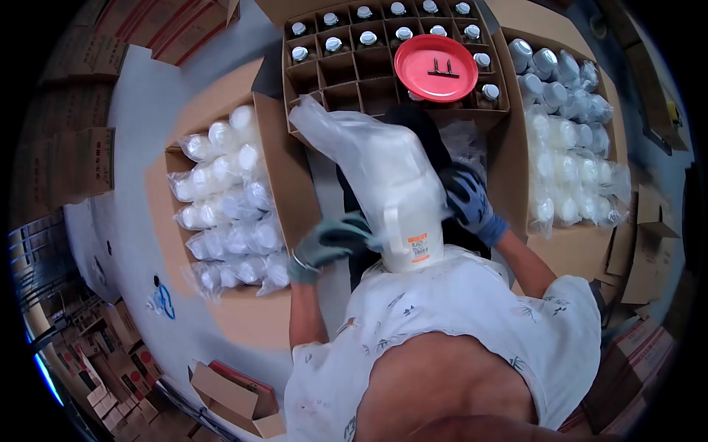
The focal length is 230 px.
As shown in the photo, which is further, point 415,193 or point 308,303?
point 308,303

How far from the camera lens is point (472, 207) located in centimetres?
33.1

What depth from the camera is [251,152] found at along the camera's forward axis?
63.3 cm

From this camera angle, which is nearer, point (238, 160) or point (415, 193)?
point (415, 193)

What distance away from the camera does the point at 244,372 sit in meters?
1.361

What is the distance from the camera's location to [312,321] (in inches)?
14.41

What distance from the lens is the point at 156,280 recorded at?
1.363m

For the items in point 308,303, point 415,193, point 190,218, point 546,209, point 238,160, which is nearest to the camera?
point 415,193

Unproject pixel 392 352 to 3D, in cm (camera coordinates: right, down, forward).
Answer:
(3.7, 12.8, 18.8)

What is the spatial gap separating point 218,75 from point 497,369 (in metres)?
1.252

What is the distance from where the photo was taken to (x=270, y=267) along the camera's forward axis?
73.3 centimetres

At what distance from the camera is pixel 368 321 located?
0.250 meters

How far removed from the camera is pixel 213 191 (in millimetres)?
728

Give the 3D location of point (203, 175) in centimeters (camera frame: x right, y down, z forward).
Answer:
(-56.4, -16.5, 69.6)

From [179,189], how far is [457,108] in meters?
1.057

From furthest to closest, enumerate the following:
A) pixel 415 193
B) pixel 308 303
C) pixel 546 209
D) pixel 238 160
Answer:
pixel 238 160 > pixel 546 209 > pixel 308 303 > pixel 415 193

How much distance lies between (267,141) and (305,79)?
26.5cm

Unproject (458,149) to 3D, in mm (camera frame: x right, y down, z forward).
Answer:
(346, -232, 668)

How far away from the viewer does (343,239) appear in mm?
328

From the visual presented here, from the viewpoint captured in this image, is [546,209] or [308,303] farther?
[546,209]

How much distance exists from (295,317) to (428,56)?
0.742 m

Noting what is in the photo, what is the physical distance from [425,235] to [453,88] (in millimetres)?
457

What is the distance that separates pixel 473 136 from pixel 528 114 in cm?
21.4
